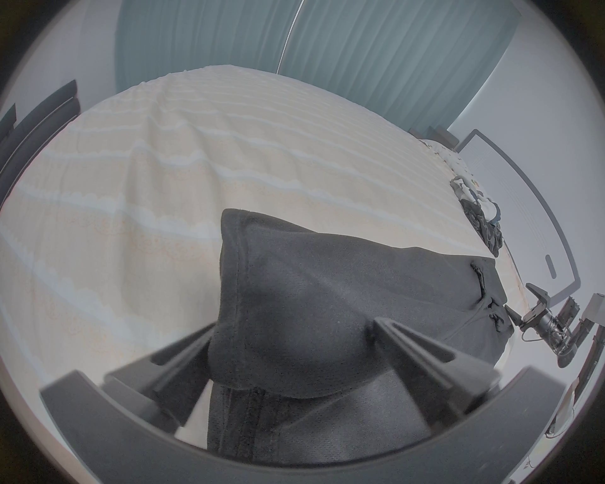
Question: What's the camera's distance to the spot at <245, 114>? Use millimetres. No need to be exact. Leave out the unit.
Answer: 229

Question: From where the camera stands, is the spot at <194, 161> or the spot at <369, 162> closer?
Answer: spot at <194, 161>

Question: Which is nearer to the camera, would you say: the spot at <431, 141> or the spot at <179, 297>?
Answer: spot at <179, 297>

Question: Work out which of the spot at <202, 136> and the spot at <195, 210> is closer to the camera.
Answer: spot at <195, 210>

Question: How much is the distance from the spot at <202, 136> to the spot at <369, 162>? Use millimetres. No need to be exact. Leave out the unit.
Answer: 277

